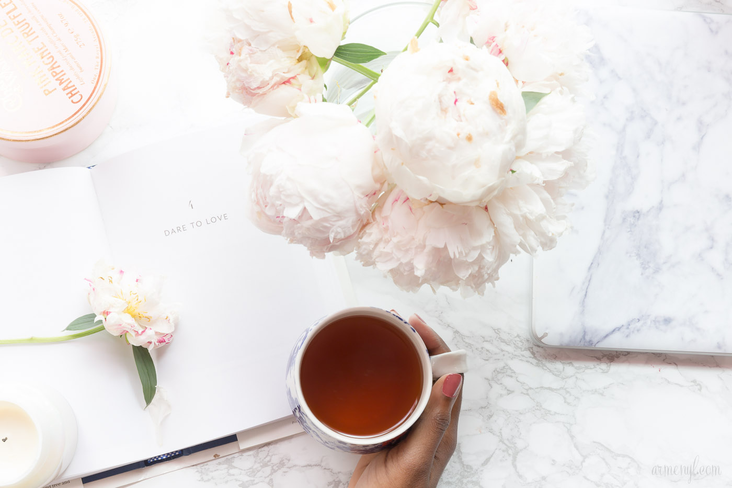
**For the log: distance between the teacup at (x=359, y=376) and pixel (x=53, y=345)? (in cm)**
21.5

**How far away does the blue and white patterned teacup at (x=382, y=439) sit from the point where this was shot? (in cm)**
36.3

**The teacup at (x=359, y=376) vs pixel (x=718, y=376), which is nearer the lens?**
teacup at (x=359, y=376)

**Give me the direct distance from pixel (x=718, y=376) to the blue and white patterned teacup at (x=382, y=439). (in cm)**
28.4

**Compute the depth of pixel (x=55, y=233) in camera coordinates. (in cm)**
43.6

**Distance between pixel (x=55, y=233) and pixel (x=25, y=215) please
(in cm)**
2.5

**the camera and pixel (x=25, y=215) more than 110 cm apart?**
no

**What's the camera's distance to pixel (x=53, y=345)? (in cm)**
43.0

